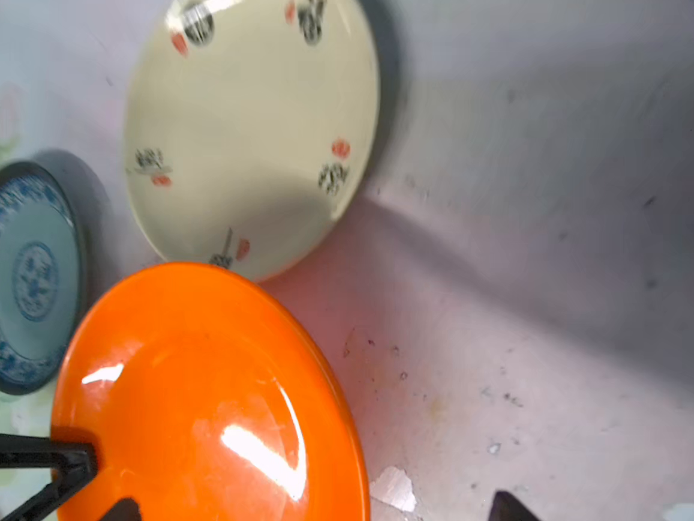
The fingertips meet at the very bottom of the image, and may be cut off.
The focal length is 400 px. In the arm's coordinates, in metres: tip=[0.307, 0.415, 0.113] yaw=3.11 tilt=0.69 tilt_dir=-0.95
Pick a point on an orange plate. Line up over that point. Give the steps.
Orange plate: at (200, 391)
Where the gripper would land: (401, 418)
Error right in the picture: about -0.075 m
Error up in the picture: about 0.012 m
Picture right, in the arm's axes = (cos(yaw), sin(yaw)) = (cos(3.11), sin(3.11)) = (-1.000, 0.032)
Picture up, in the arm's axes = (-sin(yaw), cos(yaw)) = (-0.032, -1.000)
Move = error right * picture right + error up * picture up = -0.075 * (-1.000, 0.032) + 0.012 * (-0.032, -1.000) = (0.075, -0.014) m
Goal = tip + move = (0.307, 0.415) + (0.075, -0.014) = (0.382, 0.401) m
Length of the move = sqrt(0.075^2 + (-0.014)^2) = 0.076 m
Lined up to begin with (within 0.02 m)? 0.076 >= 0.02, so no
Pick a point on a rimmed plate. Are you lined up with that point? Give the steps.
Rimmed plate: at (252, 104)
Where the gripper would land: (401, 418)
Error right in the picture: about -0.076 m
Error up in the picture: about 0.146 m
Picture right, in the arm's axes = (cos(yaw), sin(yaw)) = (cos(3.11), sin(3.11)) = (-1.000, 0.032)
Picture up, in the arm's axes = (-sin(yaw), cos(yaw)) = (-0.032, -1.000)
Move = error right * picture right + error up * picture up = -0.076 * (-1.000, 0.032) + 0.146 * (-0.032, -1.000) = (0.071, -0.148) m
Goal = tip + move = (0.307, 0.415) + (0.071, -0.148) = (0.378, 0.267) m
Length of the move = sqrt(0.071^2 + (-0.148)^2) = 0.164 m
Lined up (within 0.02 m)? 0.164 >= 0.02, so no
